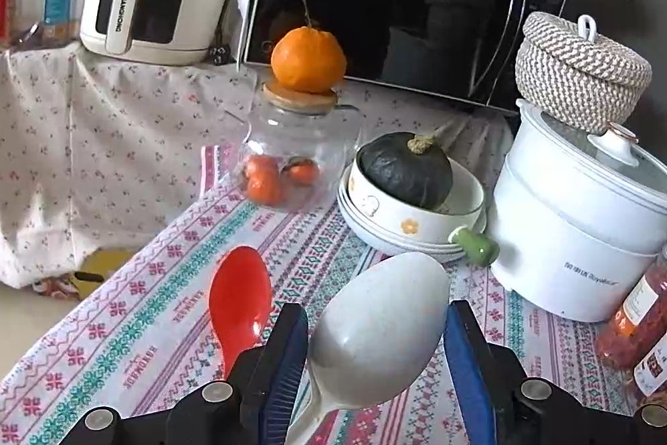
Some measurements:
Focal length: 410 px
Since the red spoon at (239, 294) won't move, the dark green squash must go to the left in the image to meet it.
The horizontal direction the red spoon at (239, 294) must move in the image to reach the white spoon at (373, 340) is right.
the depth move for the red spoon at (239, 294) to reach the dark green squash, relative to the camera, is farther
